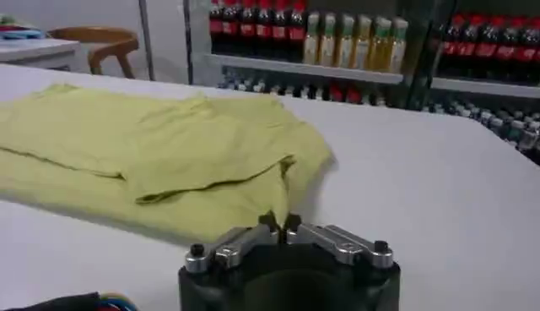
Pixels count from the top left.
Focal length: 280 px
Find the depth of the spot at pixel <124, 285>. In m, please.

The depth is 0.187 metres.

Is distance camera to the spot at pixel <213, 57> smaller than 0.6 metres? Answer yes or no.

no

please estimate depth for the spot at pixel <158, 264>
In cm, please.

The depth is 20.4 centimetres.

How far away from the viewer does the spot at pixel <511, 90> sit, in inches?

43.4 inches.

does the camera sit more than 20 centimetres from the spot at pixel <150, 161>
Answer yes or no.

yes

